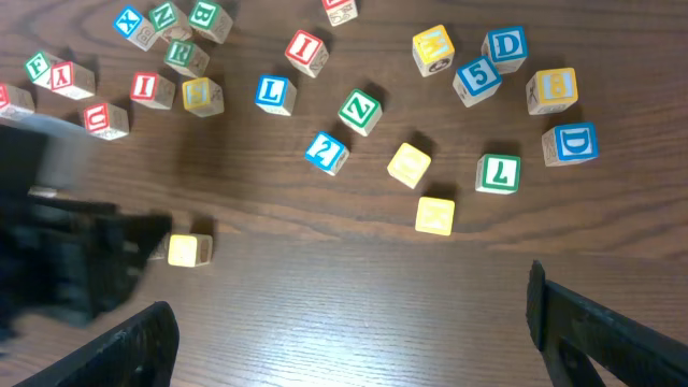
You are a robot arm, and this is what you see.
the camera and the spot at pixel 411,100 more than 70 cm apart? No
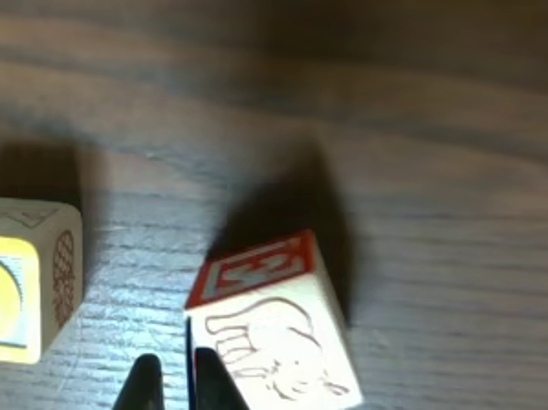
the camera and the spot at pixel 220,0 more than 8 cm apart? Yes
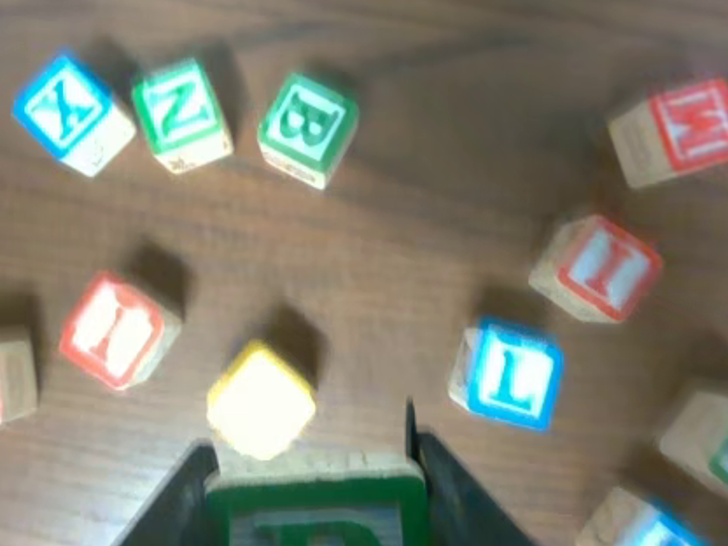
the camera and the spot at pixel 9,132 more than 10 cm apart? Yes
